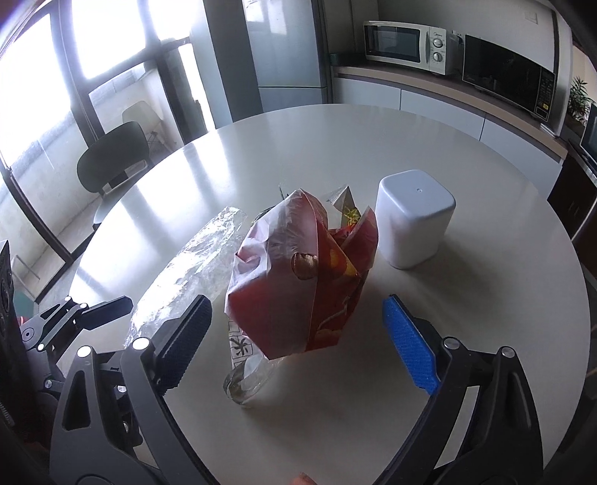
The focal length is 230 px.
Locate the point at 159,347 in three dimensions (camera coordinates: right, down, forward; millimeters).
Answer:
(-54, 44, 71)

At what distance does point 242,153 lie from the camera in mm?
366

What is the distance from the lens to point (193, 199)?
29.5cm

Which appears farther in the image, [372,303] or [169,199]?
[169,199]

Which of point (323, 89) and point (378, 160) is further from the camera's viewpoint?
point (323, 89)

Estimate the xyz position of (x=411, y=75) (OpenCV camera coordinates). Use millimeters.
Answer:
(492, -688, 720)

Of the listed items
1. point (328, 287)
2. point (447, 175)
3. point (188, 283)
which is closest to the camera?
point (328, 287)

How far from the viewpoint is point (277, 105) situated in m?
1.251

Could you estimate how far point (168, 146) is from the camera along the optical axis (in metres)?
2.054

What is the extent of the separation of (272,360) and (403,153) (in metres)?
0.326

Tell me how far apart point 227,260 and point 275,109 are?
1.371 metres

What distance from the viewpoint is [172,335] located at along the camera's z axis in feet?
0.258

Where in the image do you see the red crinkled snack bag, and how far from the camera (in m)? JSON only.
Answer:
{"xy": [302, 276], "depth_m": 0.111}

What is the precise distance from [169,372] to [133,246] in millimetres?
249

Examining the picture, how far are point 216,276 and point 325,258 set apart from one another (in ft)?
0.338

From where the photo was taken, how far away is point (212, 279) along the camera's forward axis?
17.3 centimetres

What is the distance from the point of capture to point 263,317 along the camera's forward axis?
0.116m

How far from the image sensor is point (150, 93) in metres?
1.474
